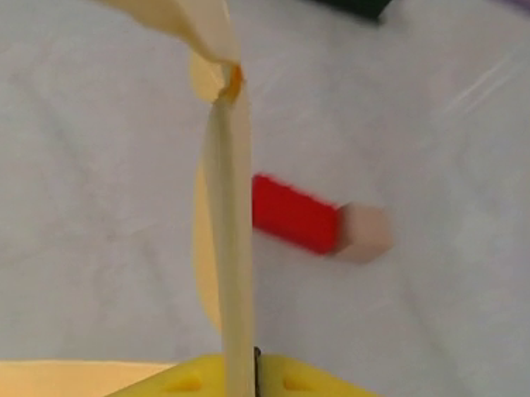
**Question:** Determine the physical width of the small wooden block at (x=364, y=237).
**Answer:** 3.5 cm.

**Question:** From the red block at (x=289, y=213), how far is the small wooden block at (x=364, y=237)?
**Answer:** 5.1 cm.

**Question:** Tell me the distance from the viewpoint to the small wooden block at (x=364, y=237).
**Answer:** 36.0 cm.

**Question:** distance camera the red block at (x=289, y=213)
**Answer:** 35.9 cm.

